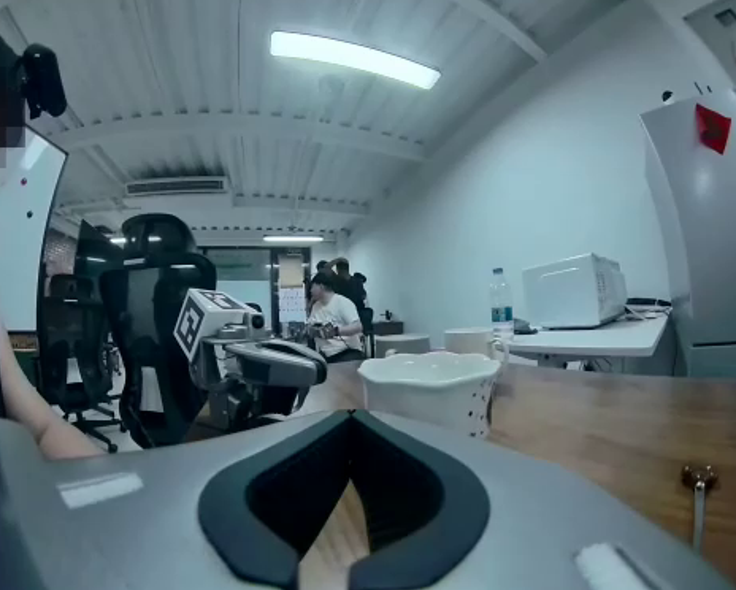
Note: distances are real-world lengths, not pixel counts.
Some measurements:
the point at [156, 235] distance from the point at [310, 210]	3.64 meters
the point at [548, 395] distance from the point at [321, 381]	0.31 meters
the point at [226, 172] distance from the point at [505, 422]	3.85 meters
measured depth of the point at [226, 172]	2.84 meters
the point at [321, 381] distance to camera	0.21 meters
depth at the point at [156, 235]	0.59 meters
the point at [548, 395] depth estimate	0.28 meters
